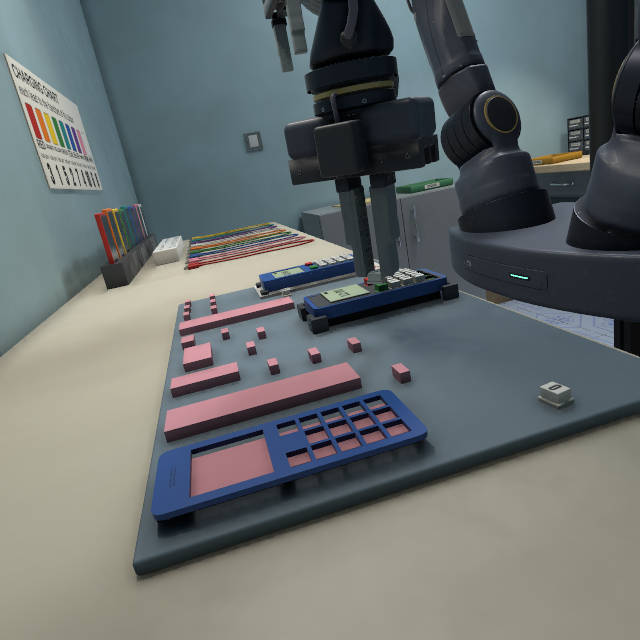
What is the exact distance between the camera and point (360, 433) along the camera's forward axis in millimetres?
255

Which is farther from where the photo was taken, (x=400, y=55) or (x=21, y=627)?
(x=400, y=55)

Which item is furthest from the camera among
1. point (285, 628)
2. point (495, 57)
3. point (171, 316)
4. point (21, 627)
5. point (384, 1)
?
point (495, 57)

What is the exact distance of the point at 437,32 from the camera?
2.835 ft

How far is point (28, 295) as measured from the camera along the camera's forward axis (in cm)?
77.7

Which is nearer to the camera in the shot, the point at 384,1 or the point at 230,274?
the point at 230,274

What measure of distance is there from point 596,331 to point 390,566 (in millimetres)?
2563

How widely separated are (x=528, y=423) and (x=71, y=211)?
1.186 metres

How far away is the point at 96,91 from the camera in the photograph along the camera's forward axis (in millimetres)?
1994

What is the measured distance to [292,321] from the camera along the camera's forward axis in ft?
1.669

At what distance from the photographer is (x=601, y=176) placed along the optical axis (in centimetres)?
56.7

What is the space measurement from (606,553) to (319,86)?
32.3 centimetres

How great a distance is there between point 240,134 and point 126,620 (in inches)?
99.25

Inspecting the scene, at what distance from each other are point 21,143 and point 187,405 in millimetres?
856

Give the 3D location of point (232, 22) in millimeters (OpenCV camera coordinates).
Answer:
(-419, -1425, 2325)

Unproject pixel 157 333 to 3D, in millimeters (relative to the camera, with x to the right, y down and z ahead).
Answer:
(-199, 17, 595)

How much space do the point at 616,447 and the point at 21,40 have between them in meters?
1.378

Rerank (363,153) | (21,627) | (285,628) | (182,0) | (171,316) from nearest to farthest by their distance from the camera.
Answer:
(285,628), (21,627), (363,153), (171,316), (182,0)

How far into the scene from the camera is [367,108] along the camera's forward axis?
349 mm

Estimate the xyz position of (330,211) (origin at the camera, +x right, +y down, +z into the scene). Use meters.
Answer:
(0.050, -0.512, 2.294)

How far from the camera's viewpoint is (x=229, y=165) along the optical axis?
2.479 meters

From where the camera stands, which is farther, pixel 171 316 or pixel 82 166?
pixel 82 166

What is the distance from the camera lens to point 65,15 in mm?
1726
